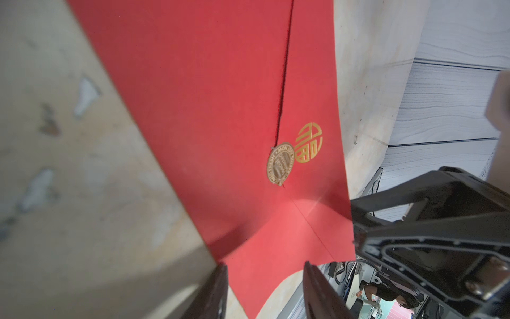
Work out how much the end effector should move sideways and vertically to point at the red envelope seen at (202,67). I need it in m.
left by 0.018 m / up by 0.090 m
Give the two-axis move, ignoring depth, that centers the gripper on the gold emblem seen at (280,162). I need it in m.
right by 0.011 m / up by 0.045 m
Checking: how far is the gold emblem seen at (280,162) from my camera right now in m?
0.102 m
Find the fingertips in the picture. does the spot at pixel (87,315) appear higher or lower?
lower
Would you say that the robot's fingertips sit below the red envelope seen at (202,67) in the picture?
yes
